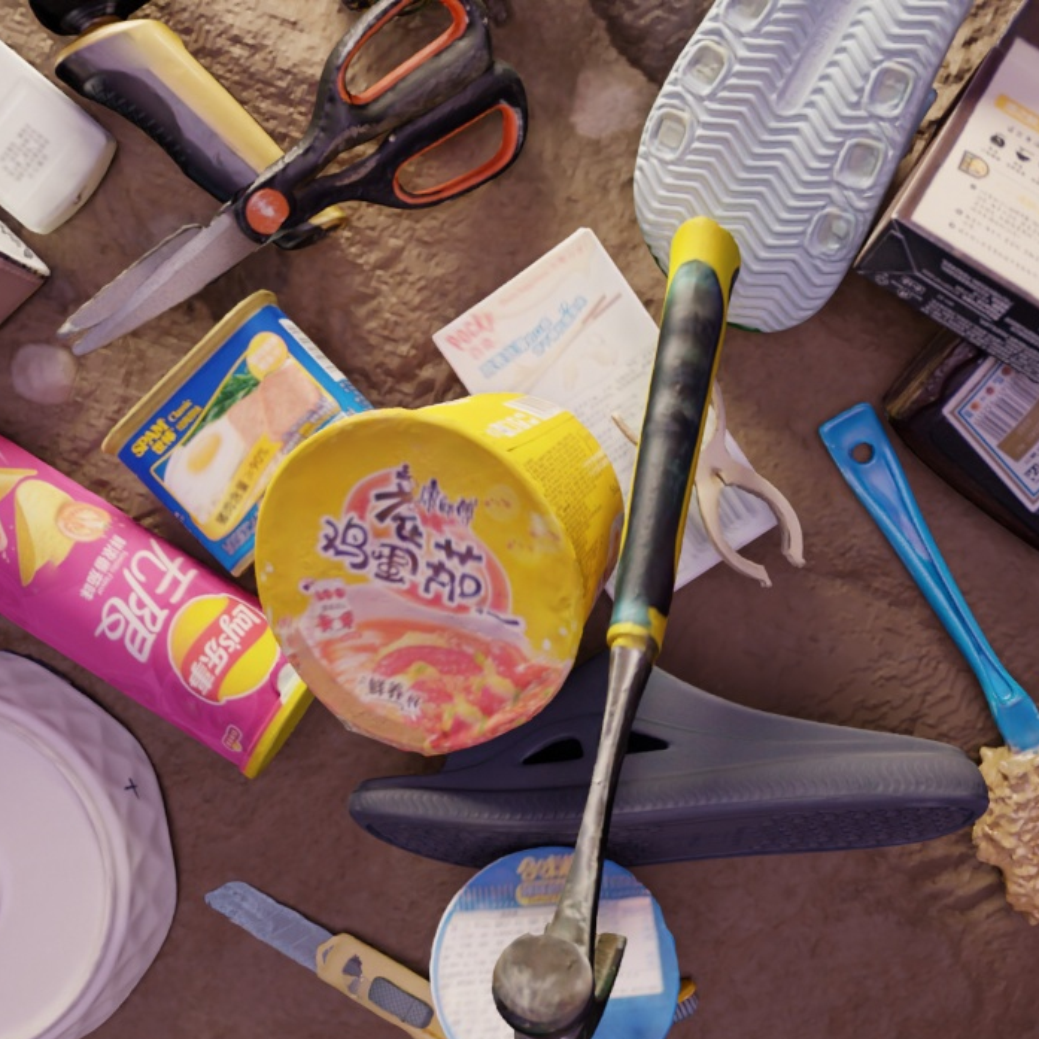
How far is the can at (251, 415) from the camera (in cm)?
61.2
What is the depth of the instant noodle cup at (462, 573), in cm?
56.6
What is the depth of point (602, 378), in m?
0.600
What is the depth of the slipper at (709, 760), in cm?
59.7
